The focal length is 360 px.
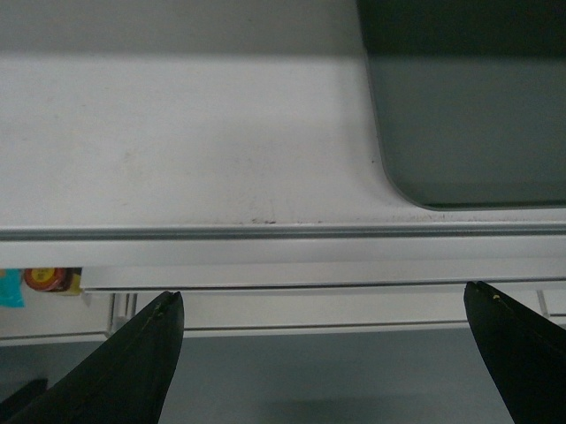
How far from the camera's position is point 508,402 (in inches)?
3.43

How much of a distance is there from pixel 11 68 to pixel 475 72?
306 millimetres

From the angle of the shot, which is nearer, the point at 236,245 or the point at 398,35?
the point at 236,245

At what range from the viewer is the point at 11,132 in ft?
0.718

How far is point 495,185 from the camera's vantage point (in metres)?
0.217

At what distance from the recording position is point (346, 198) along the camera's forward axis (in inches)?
8.38

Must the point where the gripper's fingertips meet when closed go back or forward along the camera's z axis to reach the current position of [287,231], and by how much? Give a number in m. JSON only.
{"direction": "forward", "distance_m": 0.109}

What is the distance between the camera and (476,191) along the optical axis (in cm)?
21.4

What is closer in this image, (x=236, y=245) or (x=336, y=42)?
(x=236, y=245)

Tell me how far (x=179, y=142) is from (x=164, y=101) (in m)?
0.032

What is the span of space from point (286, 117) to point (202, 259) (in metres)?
0.102

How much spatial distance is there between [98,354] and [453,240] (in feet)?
0.628

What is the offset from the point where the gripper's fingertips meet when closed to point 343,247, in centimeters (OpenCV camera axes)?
(2.1, -0.7, 10.8)

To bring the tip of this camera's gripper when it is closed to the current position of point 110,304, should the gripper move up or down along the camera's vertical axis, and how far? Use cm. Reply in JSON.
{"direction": "down", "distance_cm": 14.3}

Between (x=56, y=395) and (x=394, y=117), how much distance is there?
0.215m

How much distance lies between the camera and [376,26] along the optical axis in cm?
24.5

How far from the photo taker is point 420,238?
208 millimetres

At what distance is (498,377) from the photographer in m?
0.088

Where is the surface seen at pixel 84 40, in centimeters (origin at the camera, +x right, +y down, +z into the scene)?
(-14.0, -12.2, 24.0)

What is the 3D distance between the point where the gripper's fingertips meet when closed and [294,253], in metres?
0.108

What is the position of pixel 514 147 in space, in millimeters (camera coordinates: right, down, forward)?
(140, -47, 225)

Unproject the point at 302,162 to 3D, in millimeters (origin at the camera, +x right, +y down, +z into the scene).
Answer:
(6, -36, 219)

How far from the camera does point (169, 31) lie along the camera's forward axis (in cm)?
24.5

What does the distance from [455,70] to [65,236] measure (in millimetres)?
268
